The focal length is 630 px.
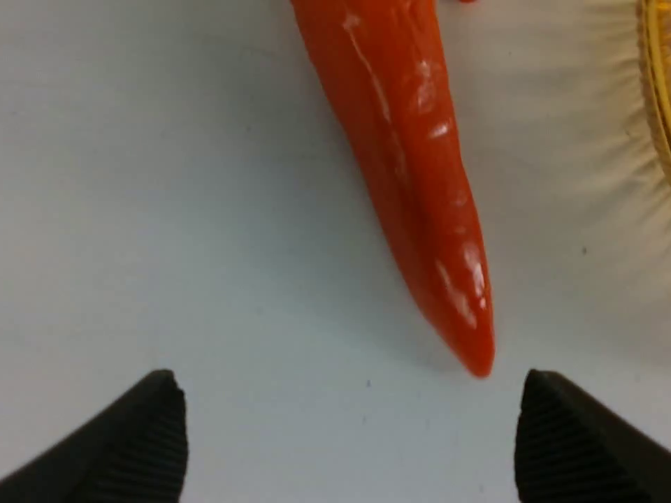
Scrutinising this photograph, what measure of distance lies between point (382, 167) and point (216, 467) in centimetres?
10.3

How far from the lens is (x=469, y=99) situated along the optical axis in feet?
0.697

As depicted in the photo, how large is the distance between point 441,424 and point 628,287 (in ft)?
0.276

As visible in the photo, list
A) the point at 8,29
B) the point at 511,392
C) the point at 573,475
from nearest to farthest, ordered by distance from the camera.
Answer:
the point at 573,475 < the point at 8,29 < the point at 511,392

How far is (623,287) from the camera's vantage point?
224 millimetres

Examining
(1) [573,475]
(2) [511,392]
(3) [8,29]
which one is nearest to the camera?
(1) [573,475]

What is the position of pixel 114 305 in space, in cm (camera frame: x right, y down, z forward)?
(-6.4, 1.6, 18.5)

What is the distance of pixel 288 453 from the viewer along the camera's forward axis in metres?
0.194

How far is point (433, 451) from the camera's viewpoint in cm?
20.5

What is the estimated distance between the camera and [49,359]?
180mm

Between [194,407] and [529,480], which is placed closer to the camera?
[529,480]

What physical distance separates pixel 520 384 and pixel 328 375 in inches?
2.63

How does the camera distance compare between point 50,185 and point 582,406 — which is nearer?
point 582,406

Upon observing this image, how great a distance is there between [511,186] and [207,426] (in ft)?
0.414

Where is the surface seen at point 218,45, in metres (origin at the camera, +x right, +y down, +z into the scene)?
(-0.036, -0.063, 0.195)

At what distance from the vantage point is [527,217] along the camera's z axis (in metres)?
0.216

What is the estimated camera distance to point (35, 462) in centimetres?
8.3

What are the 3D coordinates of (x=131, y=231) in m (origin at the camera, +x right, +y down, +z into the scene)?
(-0.060, -0.006, 0.186)

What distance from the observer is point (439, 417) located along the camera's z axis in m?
0.206

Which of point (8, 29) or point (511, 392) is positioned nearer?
point (8, 29)

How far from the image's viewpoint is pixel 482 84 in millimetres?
214

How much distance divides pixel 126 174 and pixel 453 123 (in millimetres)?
97

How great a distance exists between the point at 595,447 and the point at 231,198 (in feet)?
0.437
